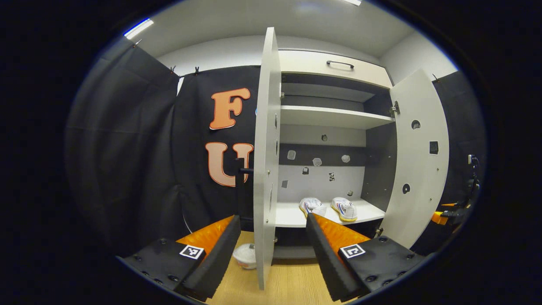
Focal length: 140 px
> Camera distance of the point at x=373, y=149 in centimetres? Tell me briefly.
Depth: 59.3 centimetres.
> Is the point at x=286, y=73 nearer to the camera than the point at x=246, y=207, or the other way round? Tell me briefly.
The point at x=286, y=73 is closest.
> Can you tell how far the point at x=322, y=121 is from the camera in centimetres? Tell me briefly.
Roughly 61.7 centimetres from the viewpoint.
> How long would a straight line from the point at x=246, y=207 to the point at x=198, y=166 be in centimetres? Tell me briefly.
About 44.2 centimetres.
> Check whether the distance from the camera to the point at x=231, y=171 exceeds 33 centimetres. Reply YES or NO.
YES.
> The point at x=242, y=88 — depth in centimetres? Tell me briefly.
Close to 87.3 centimetres.
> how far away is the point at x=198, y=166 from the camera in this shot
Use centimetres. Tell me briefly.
Looks like 84.8 centimetres.
